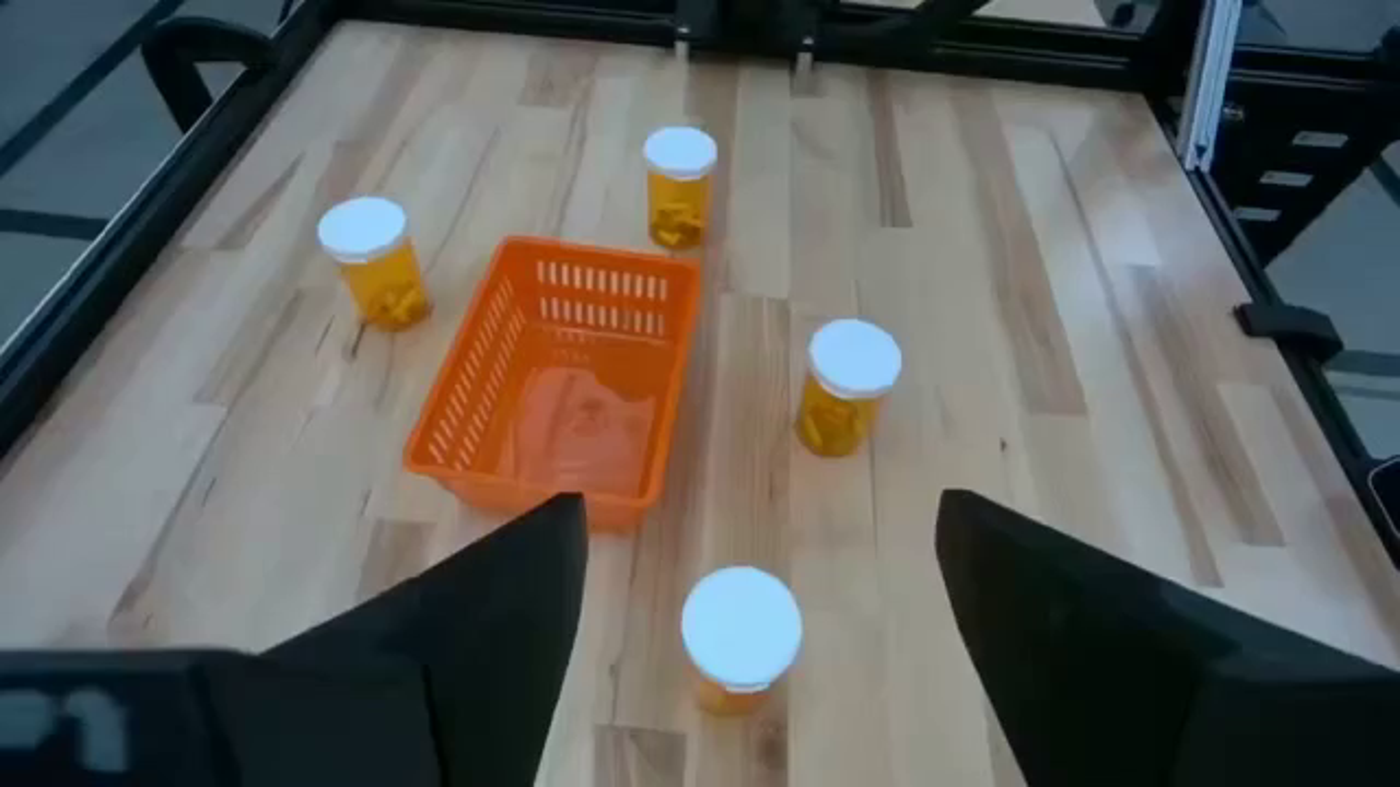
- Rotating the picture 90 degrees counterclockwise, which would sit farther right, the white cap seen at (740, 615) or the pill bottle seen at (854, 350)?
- The white cap.
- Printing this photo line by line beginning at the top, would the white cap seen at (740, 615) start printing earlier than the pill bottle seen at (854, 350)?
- No.
